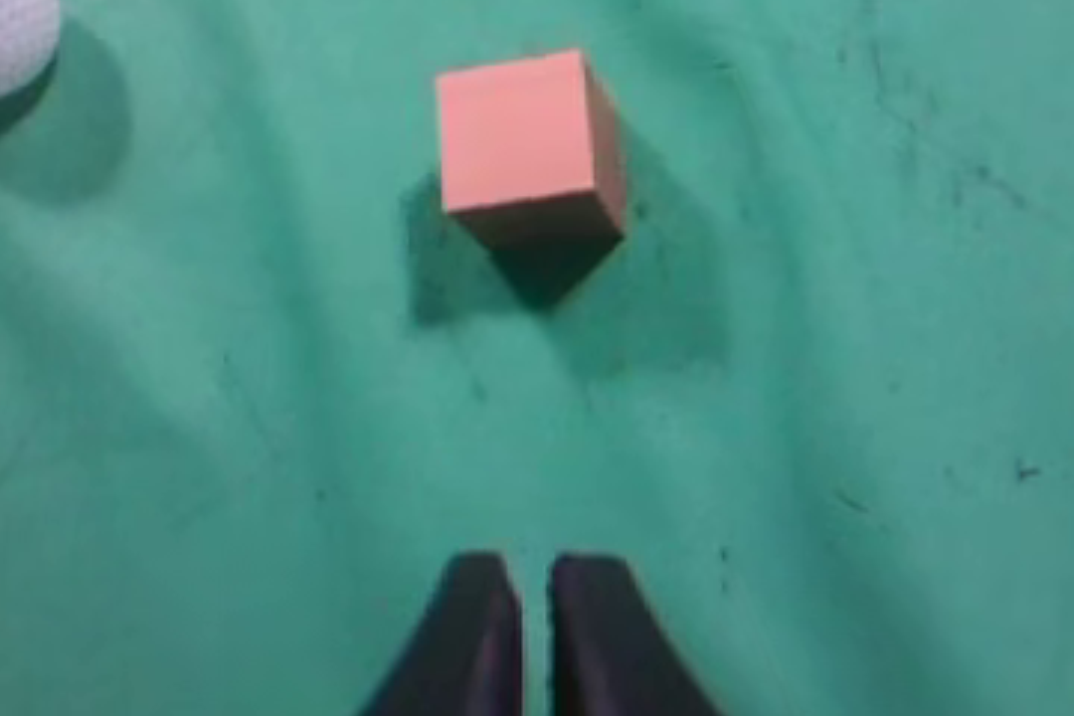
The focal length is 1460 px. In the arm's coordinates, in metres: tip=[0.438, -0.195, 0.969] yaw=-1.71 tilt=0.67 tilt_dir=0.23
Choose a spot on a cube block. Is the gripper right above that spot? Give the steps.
Cube block: at (526, 126)
Going straight down, the gripper lands at: (753, 542)
Offset right in the picture ≈ -0.039 m
Offset up in the picture ≈ 0.081 m
Picture right, in the arm's axes = (cos(yaw), sin(yaw)) = (cos(-1.71), sin(-1.71)) = (-0.139, -0.990)
Picture up, in the arm's axes = (-sin(yaw), cos(yaw)) = (0.990, -0.139)
Move = offset right × picture right + offset up × picture up = -0.039 × (-0.139, -0.990) + 0.081 × (0.990, -0.139) = (0.086, 0.027) m
Goal = tip + move = (0.438, -0.195) + (0.086, 0.027) = (0.524, -0.168) m
Distance to move = √(0.086² + 0.027²) = 0.090 m
Lined up (within 0.02 m)? 0.090 ≥ 0.02, so no
